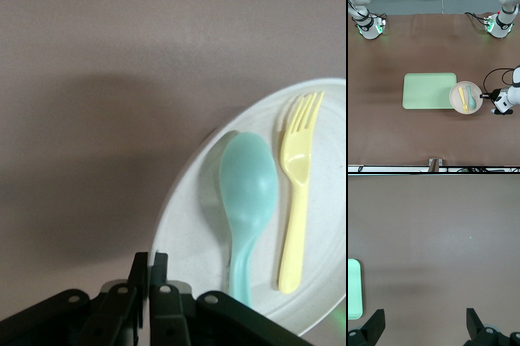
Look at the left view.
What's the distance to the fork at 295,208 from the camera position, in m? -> 0.186 metres
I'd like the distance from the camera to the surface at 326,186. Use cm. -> 19.6 centimetres
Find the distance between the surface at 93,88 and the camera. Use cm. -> 25.2 centimetres
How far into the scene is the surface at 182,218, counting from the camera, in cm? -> 15.6 centimetres
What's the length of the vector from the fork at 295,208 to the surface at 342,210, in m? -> 0.050 metres
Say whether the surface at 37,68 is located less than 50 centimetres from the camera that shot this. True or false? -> true
